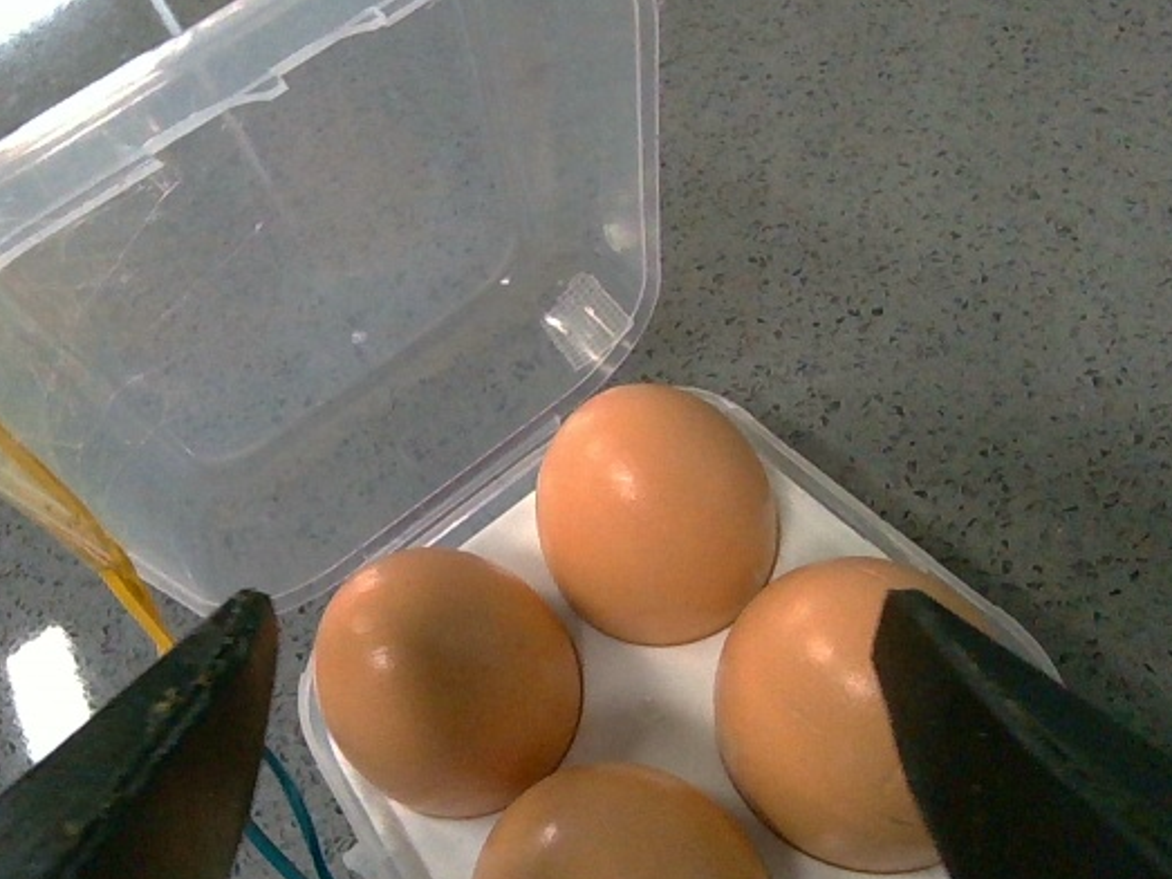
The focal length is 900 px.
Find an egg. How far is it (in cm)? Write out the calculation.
Pixel: (444, 662)
Opposite edges: (344, 752), (545, 605)
Span in the image = √((545 − 344)² + (752 − 605)²) = 249 px
Real span ≈ 3.8 cm
Depth = focal length × real span / span in the image = 900 × 3.8 / 249 = 13.7 cm
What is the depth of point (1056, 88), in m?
0.24
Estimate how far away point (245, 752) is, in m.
0.09
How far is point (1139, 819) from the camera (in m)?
0.07
